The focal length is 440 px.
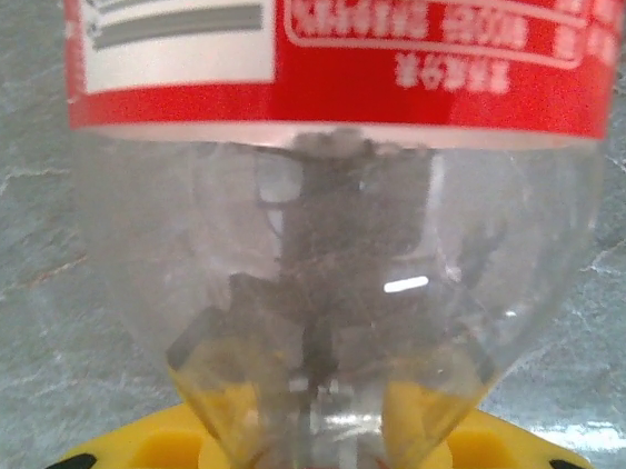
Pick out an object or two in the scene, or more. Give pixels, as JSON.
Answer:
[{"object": "red-labelled bottle", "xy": [336, 235]}]

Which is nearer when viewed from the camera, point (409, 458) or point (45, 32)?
point (409, 458)

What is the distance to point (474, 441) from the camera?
0.066 metres

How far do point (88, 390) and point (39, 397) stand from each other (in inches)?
0.51

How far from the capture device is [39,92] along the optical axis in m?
0.096

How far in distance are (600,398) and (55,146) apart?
0.458 feet

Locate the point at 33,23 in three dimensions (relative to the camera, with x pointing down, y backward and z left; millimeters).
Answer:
(-45, -94, 59)

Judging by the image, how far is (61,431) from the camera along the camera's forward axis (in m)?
0.108

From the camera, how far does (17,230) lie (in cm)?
10.1

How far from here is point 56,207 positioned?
99 millimetres

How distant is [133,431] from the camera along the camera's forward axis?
6.9cm

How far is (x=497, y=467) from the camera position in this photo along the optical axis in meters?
0.061

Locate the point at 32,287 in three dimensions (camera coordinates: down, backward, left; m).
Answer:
(0.013, -0.103, 0.066)

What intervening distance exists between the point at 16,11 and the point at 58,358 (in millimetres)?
78

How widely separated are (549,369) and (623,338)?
0.059 feet

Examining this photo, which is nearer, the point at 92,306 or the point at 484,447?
the point at 484,447

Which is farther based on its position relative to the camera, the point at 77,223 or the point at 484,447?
the point at 77,223

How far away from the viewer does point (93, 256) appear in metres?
0.099
